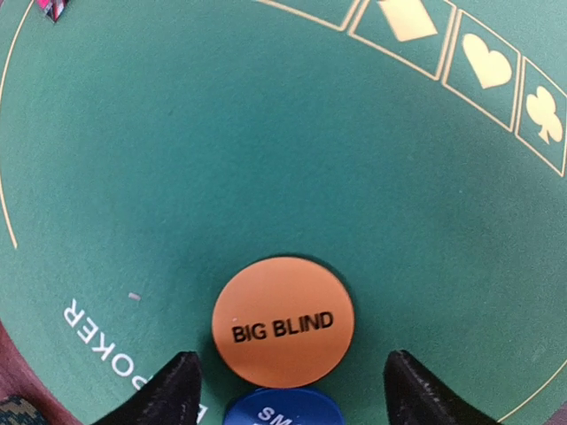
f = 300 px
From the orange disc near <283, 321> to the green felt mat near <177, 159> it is 6.7 cm.
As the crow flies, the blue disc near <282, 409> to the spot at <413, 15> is 17.6 cm.
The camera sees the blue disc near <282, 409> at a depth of 9.5 cm.
